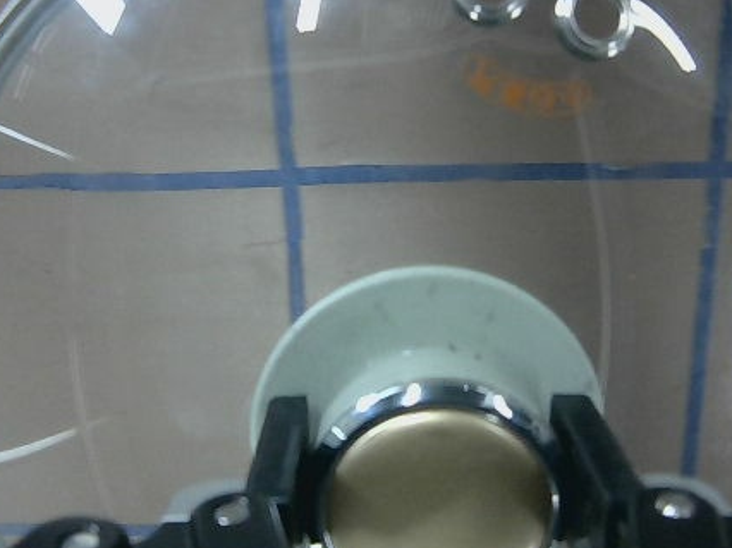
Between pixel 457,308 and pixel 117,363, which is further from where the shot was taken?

pixel 117,363

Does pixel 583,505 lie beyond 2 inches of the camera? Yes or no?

Yes

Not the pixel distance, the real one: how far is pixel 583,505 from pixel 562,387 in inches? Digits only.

1.4

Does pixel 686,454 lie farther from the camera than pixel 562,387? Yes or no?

Yes

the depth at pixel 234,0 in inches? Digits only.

17.2

